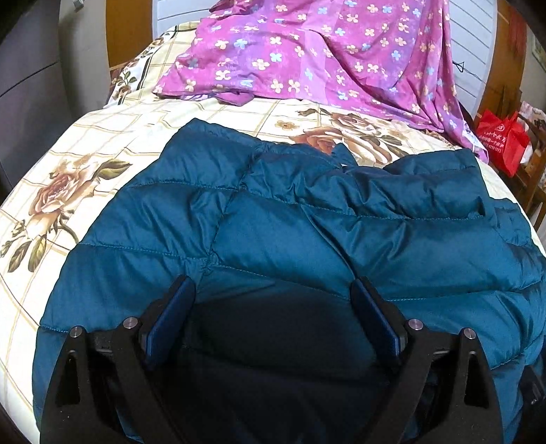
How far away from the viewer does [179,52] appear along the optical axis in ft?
1.824

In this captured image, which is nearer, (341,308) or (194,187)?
(341,308)

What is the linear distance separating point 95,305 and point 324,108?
57.8cm

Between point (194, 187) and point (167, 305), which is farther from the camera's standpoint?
point (194, 187)

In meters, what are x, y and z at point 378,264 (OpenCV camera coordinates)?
(0.062, 0.024, 0.114)

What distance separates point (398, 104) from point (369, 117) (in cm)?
33.4

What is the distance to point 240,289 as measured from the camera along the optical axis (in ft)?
0.355

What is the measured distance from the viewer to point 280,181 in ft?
0.470

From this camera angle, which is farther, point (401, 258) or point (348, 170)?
point (348, 170)

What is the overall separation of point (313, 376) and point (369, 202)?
107 millimetres

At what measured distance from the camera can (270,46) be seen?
479 millimetres

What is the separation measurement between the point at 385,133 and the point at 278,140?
0.279 meters

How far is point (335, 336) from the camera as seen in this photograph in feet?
0.287

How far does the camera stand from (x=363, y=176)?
0.145m

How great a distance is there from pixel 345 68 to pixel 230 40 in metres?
0.450

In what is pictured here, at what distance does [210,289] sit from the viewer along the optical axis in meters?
0.107

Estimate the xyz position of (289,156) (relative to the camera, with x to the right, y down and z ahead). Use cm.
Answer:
(1.2, -5.0, 15.8)

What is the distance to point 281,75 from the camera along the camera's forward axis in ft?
1.685

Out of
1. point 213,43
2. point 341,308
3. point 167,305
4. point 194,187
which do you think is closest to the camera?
point 167,305

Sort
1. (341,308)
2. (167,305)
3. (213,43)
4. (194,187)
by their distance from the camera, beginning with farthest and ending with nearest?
(213,43), (194,187), (341,308), (167,305)

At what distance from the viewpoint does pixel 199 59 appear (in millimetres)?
459

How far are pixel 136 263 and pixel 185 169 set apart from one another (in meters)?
0.077

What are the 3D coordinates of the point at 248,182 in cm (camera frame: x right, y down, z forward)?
(-1.7, -2.7, 14.6)
